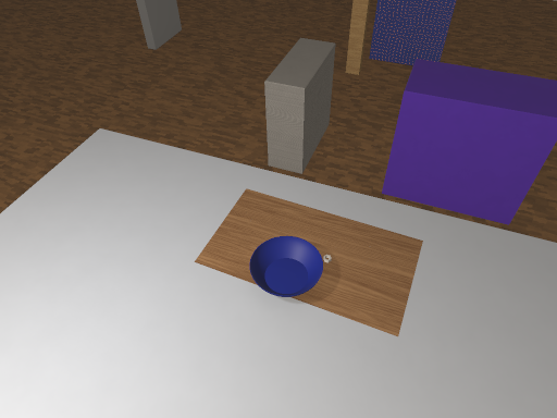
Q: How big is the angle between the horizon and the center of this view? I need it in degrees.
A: Roughly 46 degrees.
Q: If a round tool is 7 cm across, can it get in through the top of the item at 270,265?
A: Yes.
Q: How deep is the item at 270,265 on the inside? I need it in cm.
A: Roughly 4 cm.
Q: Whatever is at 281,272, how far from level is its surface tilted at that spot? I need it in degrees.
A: Roughly 0 degrees.
